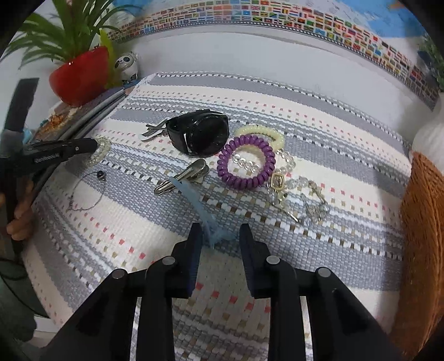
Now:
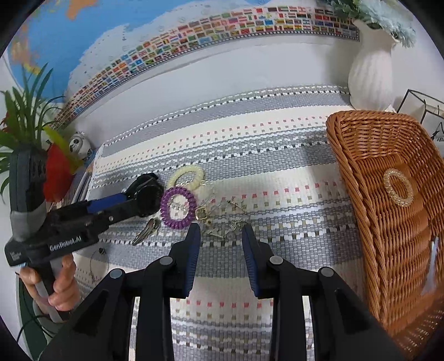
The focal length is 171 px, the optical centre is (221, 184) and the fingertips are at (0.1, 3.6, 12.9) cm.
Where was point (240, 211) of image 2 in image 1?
[317, 199]
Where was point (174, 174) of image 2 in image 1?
[242, 128]
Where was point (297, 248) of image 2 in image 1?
[361, 262]
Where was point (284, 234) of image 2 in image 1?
[354, 242]
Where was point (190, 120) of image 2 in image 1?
[271, 91]
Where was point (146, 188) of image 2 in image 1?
[213, 122]
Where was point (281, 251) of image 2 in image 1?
[345, 259]
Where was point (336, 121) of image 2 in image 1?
[420, 159]
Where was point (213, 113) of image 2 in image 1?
[297, 97]
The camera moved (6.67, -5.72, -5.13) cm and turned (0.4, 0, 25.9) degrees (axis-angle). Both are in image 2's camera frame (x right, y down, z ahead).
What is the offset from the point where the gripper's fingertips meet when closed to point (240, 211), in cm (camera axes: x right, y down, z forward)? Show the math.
Same point in image 1: (317, 199)
Lens distortion: too large to triangulate
Depth: about 19.4 cm
Right of the camera = (x - centre x) * depth / focal length = (240 - 221) * 19.4 / 171 = 2.2 cm
Down from the camera = (y - centre y) * depth / focal length = (211 - 184) * 19.4 / 171 = 3.1 cm
From the fingertips = (right, down, depth) - fingertips = (2.2, 3.1, 19.4) - (0.1, 3.6, 12.9) = (2.1, -0.5, 6.5) cm
If I closed now, would that point be between the fingertips? no
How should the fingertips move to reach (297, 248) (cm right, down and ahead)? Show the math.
Same point in image 1: (361, 262)
Lens distortion: too large to triangulate
Depth: about 15.3 cm
Right of the camera: about 7.7 cm
Down from the camera: about 6.5 cm
From the fingertips = (right, down, depth) - fingertips = (7.7, 6.5, 15.3) - (0.1, 3.6, 12.9) = (7.6, 2.9, 2.4) cm
If I closed now, would that point be between the fingertips? no
